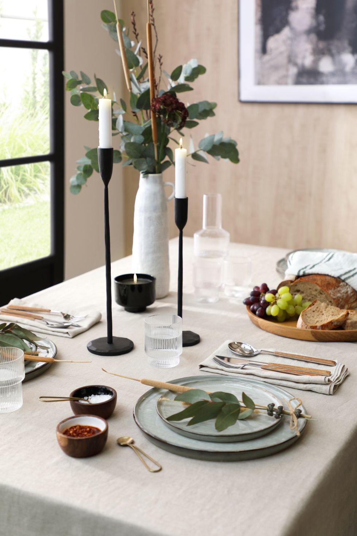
When sizing up the charger plate at (x=214, y=448) and the silver spoon at (x=254, y=352), the larger one is the charger plate.
Comparing the linen napkin at (x=280, y=377) and the white ceramic vase at (x=152, y=231), the more distant object is the white ceramic vase.
Measured along its longest side, the linen napkin at (x=280, y=377) is about twenty-six centimetres.
Based on the photo, the length of the white ceramic vase at (x=152, y=231) is estimated at twenty-eight centimetres.
